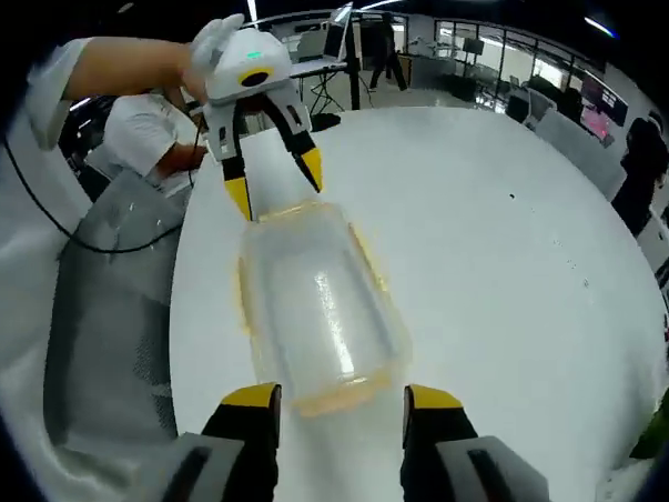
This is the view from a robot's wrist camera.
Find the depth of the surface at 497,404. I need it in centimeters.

15.1 centimeters

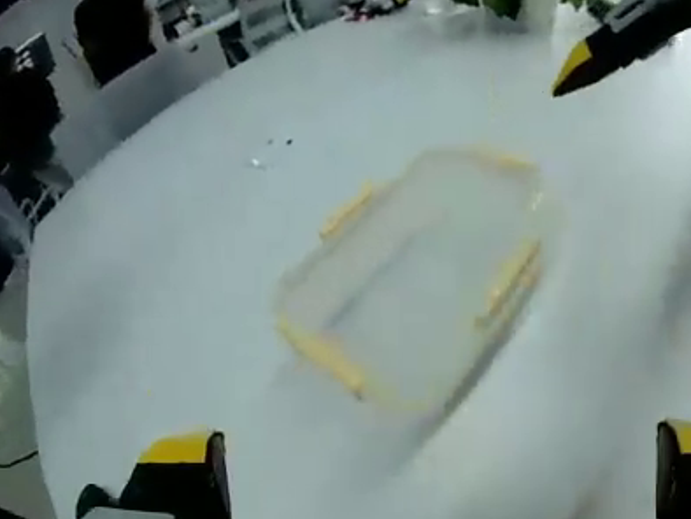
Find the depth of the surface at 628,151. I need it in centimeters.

29.9 centimeters

